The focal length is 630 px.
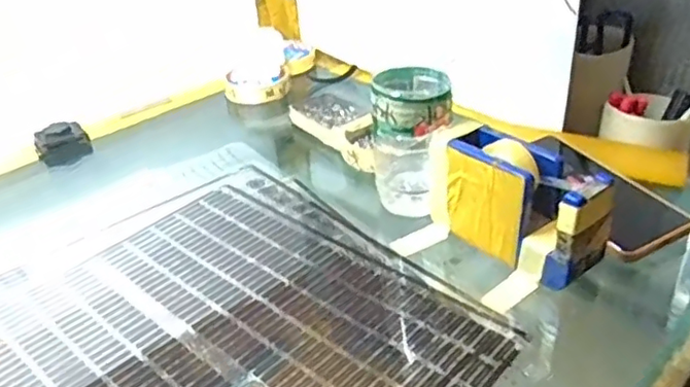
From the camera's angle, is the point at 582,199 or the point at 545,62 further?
the point at 545,62

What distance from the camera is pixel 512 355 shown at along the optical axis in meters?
0.40

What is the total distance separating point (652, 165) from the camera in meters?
0.59

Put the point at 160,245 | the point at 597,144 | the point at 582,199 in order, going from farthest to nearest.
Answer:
1. the point at 597,144
2. the point at 160,245
3. the point at 582,199

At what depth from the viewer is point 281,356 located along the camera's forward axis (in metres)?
0.42

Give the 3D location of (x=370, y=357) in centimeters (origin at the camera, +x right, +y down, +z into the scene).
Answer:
(1.6, 10.6, 41.0)

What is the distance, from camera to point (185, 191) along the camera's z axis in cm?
60.6

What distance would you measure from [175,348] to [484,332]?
0.21m

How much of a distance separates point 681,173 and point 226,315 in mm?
430

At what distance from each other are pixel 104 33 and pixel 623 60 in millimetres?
660

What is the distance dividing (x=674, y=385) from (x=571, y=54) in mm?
339

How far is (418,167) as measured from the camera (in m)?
0.56

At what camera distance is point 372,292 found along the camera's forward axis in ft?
1.53

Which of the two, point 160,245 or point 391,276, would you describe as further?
point 160,245

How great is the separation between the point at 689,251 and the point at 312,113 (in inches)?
16.50

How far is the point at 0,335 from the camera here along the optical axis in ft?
1.46

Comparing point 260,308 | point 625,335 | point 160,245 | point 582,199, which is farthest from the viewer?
point 625,335

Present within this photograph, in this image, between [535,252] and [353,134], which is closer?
[535,252]

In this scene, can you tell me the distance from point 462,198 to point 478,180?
0.93 inches

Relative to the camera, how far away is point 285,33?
92.4 centimetres

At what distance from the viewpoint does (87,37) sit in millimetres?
867

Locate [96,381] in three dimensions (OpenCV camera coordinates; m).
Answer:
(-0.160, 0.121, 0.408)

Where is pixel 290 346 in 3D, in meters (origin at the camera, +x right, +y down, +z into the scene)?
(-0.036, 0.103, 0.425)
